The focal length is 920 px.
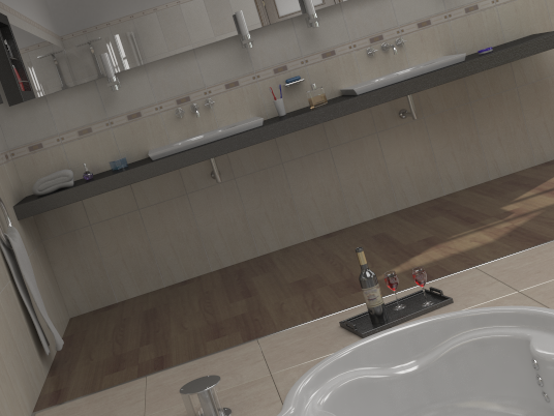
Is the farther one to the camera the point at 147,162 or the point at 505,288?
the point at 147,162

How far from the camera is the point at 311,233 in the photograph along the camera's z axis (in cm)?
564

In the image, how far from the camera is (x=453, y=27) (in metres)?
5.60

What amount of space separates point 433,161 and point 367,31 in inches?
35.1

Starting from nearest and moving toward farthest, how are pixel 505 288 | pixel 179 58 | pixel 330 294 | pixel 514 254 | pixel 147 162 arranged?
pixel 505 288 < pixel 514 254 < pixel 330 294 < pixel 147 162 < pixel 179 58

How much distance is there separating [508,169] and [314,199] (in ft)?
4.02

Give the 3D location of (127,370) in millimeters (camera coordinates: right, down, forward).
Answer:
(-666, 726, 4046)

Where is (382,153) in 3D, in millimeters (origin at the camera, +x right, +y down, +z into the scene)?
(647, -330, 5637)

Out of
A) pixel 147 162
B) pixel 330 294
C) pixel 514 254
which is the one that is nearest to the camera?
pixel 514 254

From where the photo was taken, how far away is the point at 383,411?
3.40 m

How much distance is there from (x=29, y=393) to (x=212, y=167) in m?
1.83

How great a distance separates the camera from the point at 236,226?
5.58 metres

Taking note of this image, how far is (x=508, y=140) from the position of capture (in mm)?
5724

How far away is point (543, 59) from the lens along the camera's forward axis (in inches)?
224

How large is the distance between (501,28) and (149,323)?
278 cm

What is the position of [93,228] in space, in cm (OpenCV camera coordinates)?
(-110, 12, 547)

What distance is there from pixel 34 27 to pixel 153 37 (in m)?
0.67

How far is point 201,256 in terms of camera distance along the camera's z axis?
18.3 ft

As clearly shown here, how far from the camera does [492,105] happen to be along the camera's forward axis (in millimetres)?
5682

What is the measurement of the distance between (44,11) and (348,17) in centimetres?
176

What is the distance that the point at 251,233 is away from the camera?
5590 mm

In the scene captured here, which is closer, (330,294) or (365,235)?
(330,294)
